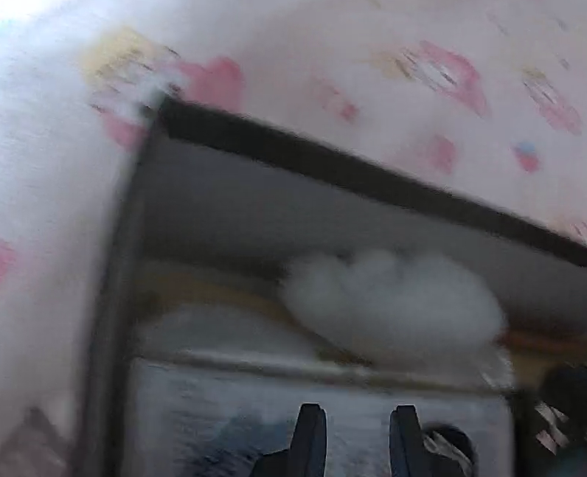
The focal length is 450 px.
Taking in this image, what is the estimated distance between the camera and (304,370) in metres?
0.169

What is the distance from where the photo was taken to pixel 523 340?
222 mm

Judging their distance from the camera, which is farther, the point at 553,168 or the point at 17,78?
the point at 553,168

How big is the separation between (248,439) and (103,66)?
194 mm

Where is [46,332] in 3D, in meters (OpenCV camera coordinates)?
(-0.106, 0.036, 0.169)

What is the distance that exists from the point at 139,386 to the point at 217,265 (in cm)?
6.0

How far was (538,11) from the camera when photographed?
0.440 metres

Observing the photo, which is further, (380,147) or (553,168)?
(553,168)

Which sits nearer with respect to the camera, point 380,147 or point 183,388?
point 183,388

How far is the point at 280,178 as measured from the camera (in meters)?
0.137

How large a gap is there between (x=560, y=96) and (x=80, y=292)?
17.98 inches

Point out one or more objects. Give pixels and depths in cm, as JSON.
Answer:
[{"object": "white printed packet", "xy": [240, 428], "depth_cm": 15.1}, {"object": "white fluffy pompom", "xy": [395, 296], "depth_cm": 16.8}]

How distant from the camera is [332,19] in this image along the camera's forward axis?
0.955ft

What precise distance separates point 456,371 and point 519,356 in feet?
0.181

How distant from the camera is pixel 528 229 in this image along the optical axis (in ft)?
0.495

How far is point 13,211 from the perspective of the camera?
0.577 feet

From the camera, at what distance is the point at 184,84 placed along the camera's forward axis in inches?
8.92

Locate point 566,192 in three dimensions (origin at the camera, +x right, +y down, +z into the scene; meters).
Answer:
(0.226, -0.046, 0.330)
